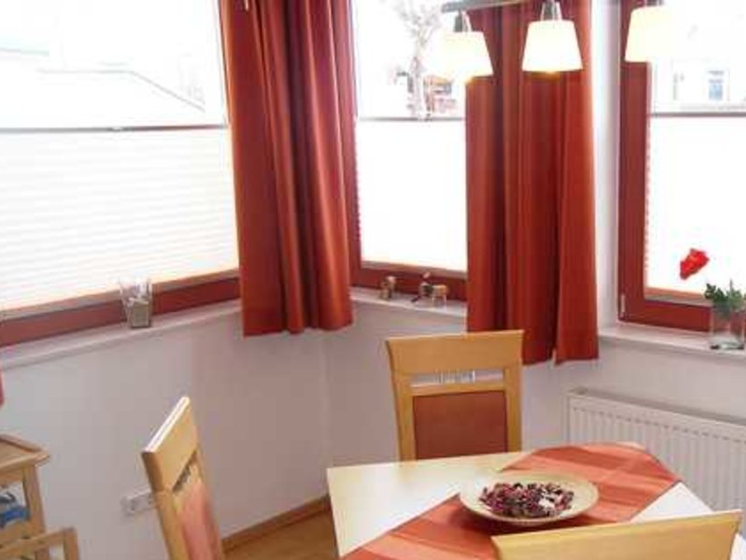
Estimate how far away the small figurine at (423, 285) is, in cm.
383.7
